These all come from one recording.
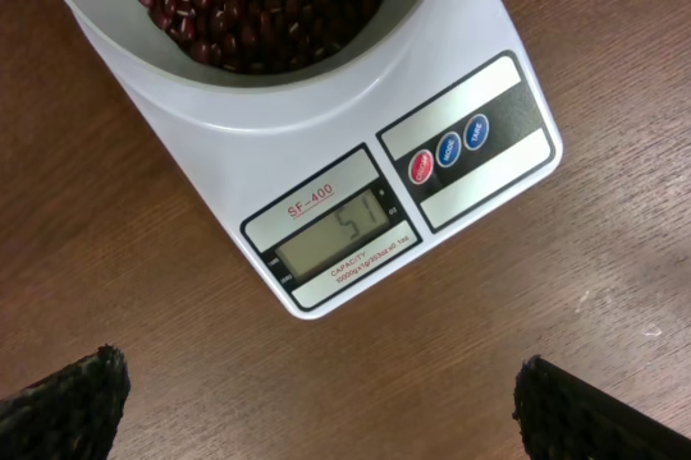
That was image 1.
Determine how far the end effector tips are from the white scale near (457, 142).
~131 mm
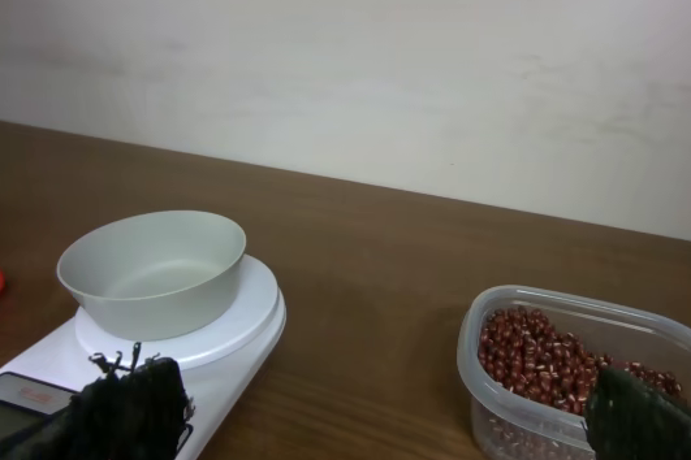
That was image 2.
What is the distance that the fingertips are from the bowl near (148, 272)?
~323 mm
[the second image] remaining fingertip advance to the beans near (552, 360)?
~139 mm
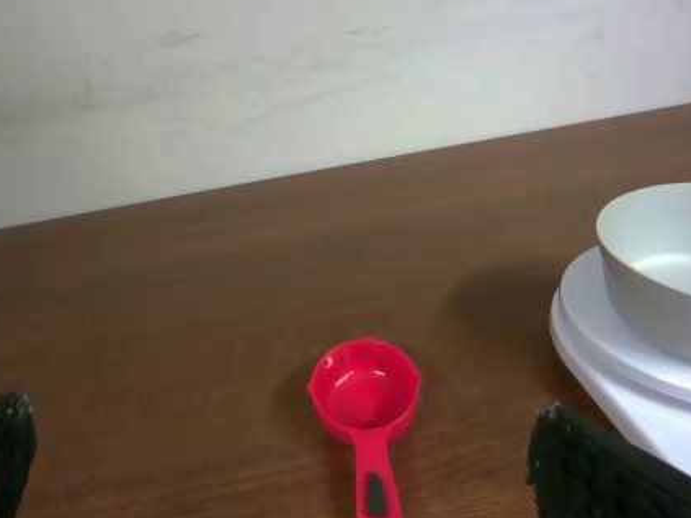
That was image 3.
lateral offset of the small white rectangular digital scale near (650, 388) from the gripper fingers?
Right by 178 mm
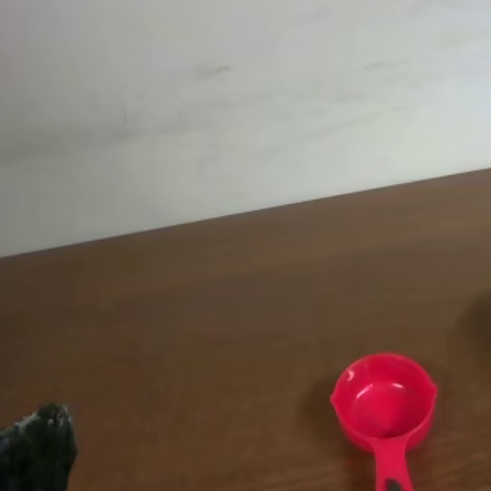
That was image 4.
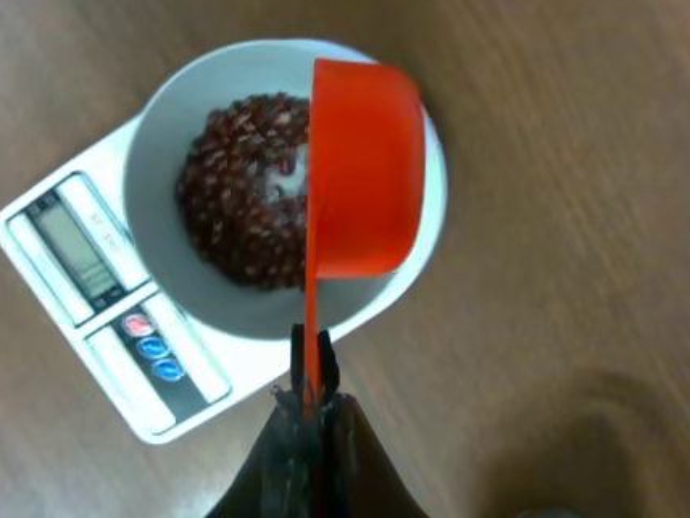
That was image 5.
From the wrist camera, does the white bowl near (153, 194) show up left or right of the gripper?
Left
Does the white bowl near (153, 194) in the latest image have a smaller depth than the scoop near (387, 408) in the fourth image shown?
Yes
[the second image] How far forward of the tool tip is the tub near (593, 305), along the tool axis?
~179 mm
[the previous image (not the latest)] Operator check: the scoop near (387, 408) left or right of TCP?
Right
